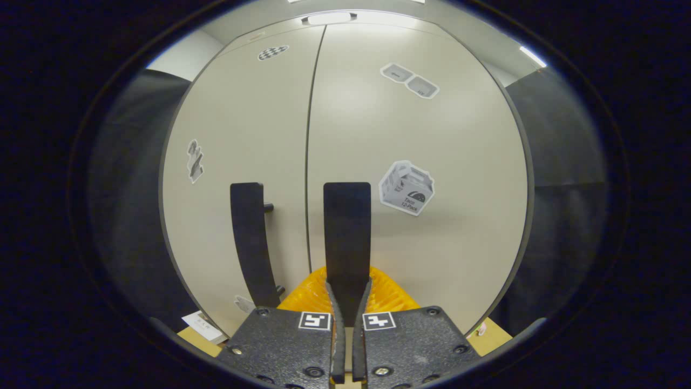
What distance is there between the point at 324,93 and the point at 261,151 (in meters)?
0.09

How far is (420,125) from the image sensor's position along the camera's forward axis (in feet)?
0.44

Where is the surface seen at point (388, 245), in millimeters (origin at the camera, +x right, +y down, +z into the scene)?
(36, 45, 142)

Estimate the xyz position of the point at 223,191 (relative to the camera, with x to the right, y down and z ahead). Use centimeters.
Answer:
(-12.9, -0.9, 14.8)

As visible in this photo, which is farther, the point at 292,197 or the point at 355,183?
the point at 292,197

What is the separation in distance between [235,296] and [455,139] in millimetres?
329

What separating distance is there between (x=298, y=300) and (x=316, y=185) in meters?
0.10

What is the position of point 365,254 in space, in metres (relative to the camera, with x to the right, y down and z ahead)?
(0.012, 0.042, 0.110)

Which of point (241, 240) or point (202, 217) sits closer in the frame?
point (241, 240)

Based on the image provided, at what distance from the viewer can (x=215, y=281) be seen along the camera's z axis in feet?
0.51

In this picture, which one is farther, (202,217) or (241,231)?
(202,217)

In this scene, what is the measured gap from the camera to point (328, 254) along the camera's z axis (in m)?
0.11

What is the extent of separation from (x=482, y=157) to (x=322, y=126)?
162mm

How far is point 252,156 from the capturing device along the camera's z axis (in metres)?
0.14

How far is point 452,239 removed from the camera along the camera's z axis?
13.7 centimetres

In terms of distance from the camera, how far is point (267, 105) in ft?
0.47

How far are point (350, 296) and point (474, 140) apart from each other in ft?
0.65

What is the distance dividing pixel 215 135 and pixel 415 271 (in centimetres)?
27.4

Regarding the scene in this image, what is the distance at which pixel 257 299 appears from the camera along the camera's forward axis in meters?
0.12

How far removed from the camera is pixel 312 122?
141 millimetres

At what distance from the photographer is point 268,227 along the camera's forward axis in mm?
148
